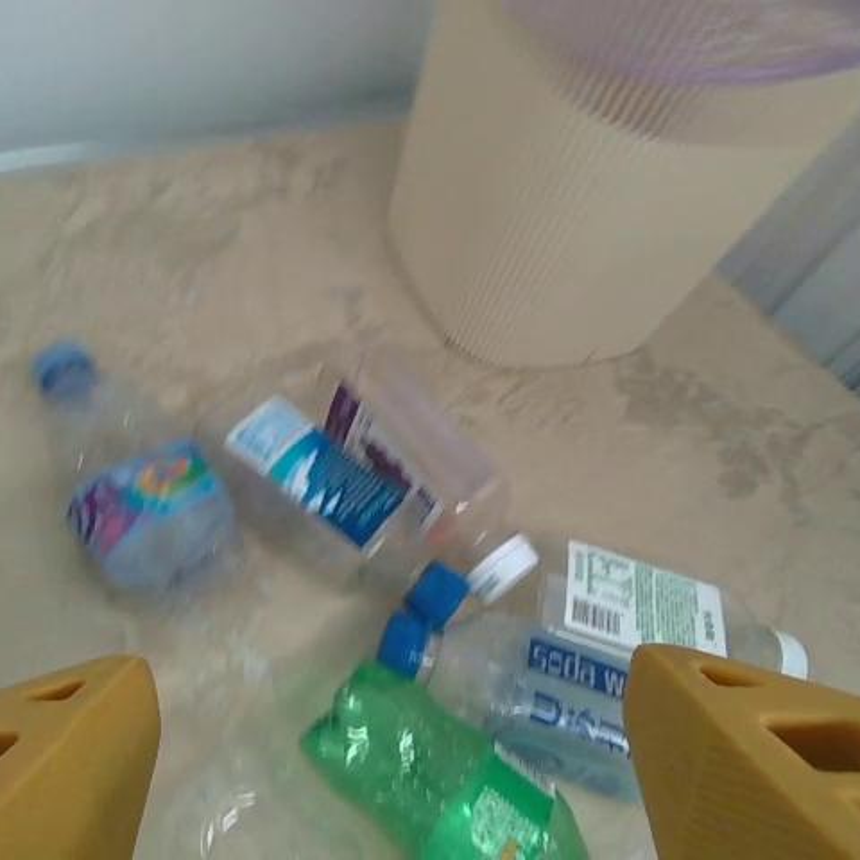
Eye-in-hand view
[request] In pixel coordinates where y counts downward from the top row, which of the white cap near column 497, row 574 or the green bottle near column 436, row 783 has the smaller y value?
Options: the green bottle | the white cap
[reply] the white cap
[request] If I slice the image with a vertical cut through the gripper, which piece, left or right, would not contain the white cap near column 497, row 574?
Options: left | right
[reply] left
